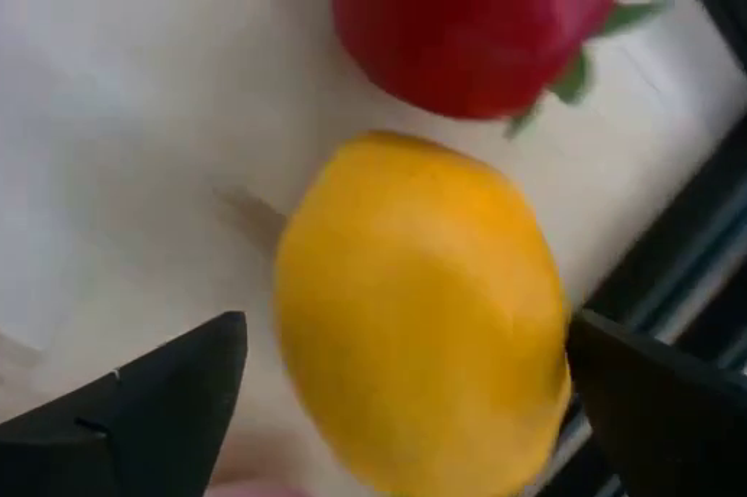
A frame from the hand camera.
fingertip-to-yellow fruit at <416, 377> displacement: 0.001 meters left; 0.005 meters down; 0.007 meters back
